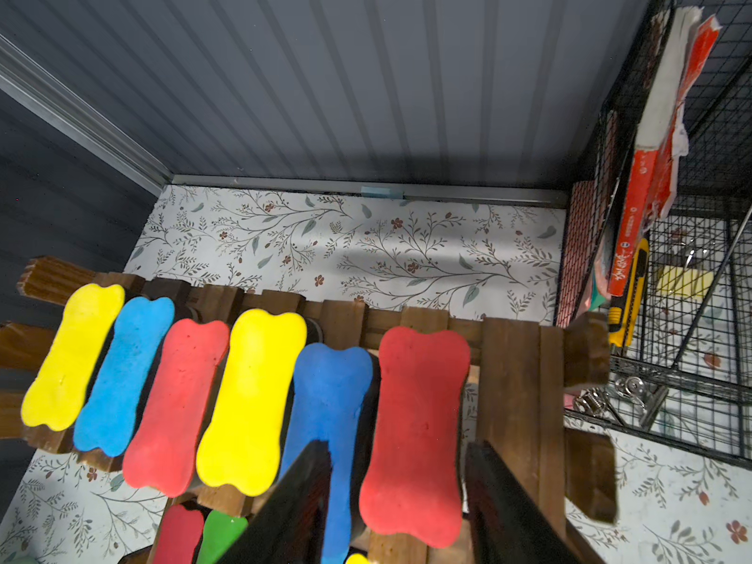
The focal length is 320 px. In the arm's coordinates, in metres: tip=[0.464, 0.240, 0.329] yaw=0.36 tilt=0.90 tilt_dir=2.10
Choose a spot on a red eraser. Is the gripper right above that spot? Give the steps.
Red eraser: pixel (410, 500)
Spot straight below the gripper: (416, 451)
Gap right in the image: about -0.002 m
Gap up in the image: about -0.015 m
Image right, in the arm's axes = (cos(yaw), sin(yaw)) = (cos(0.36), sin(0.36)) = (0.936, 0.352)
Image up, in the arm's axes = (-sin(yaw), cos(yaw)) = (-0.352, 0.936)
Move = gap right * image right + gap up * image up = -0.002 * (0.936, 0.352) + (-0.015) * (-0.352, 0.936) = (0.003, -0.015) m
Goal = tip + move = (0.464, 0.240) + (0.003, -0.015) = (0.467, 0.225) m
Distance to move = sqrt(0.003^2 + (-0.015)^2) = 0.015 m
Lined up (within 0.02 m)? 0.015 < 0.02, so yes
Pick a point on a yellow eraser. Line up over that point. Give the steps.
Yellow eraser: pixel (55, 396)
Spot straight below the gripper: (416, 451)
Gap right in the image: about -0.187 m
Gap up in the image: about 0.019 m
Image right, in the arm's axes = (cos(yaw), sin(yaw)) = (cos(0.36), sin(0.36)) = (0.936, 0.352)
Image up, in the arm's axes = (-sin(yaw), cos(yaw)) = (-0.352, 0.936)
Move = gap right * image right + gap up * image up = -0.187 * (0.936, 0.352) + 0.019 * (-0.352, 0.936) = (-0.182, -0.048) m
Goal = tip + move = (0.464, 0.240) + (-0.182, -0.048) = (0.282, 0.192) m
Distance to move = sqrt((-0.182)^2 + (-0.048)^2) = 0.188 m
Already lined up (within 0.02 m)? 0.188 >= 0.02, so no
